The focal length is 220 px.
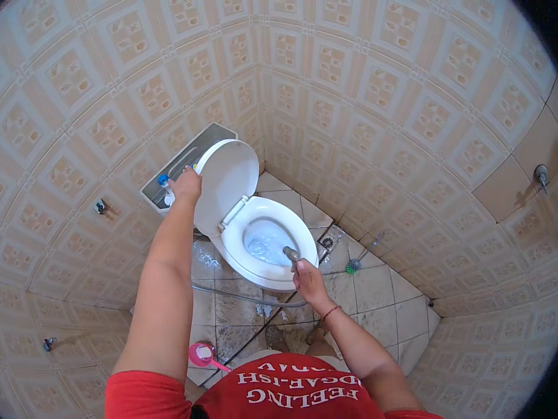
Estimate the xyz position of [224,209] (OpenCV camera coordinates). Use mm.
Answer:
(-245, 2, 949)

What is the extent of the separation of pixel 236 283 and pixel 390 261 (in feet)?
3.437

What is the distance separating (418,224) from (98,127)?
1378 millimetres

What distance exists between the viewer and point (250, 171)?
0.894 metres

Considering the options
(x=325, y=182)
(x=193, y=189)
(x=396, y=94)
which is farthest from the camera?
(x=325, y=182)

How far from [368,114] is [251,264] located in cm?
79.6

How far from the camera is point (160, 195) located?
80.0cm

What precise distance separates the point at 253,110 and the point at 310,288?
914 mm

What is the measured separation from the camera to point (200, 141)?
83.8cm

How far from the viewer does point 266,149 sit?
137.7 centimetres

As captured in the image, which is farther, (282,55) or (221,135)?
(221,135)

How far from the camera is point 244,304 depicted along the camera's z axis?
1198 millimetres

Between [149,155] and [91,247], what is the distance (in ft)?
1.588

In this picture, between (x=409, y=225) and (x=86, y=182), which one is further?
(x=409, y=225)

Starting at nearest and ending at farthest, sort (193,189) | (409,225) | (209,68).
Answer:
(193,189), (209,68), (409,225)

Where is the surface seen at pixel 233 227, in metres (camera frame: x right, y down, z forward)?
(-0.208, 0.082, 0.969)

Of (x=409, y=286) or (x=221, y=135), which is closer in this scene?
(x=221, y=135)

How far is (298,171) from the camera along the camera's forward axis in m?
1.323

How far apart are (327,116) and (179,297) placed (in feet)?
2.840

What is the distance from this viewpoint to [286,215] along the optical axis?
3.194 ft

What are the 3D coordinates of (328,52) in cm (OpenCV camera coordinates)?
(19.2, -55.2, 59.9)

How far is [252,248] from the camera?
1162 mm

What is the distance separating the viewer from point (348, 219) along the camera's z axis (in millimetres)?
1358
